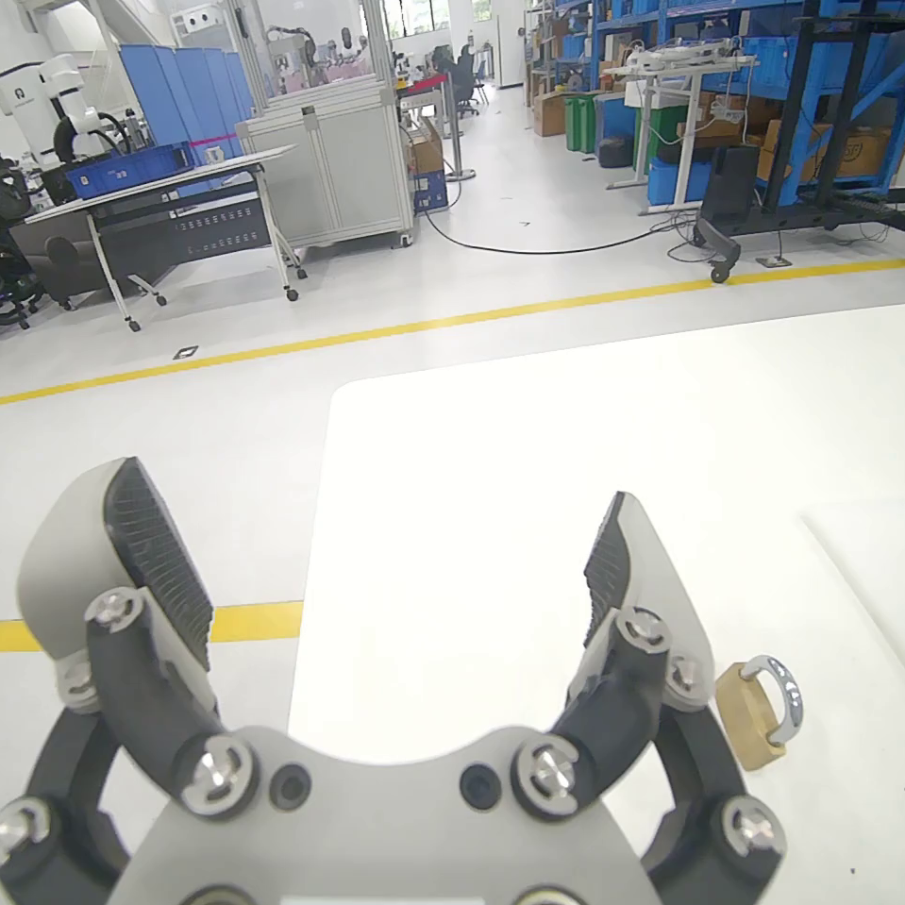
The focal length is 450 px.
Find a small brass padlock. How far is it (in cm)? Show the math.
Location: (759, 740)
Endpoints: (745, 663), (779, 757)
Apparent size = √((779 - 745)² + (757 - 663)²) = 100 px
Actual size ≈ 4.5 cm
Depth = focal length × actual size / apparent size = 450 × 4.5 / 100 = 20.2 cm
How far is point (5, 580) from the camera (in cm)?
153.3
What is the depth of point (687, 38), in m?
3.569
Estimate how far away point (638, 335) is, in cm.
184.7
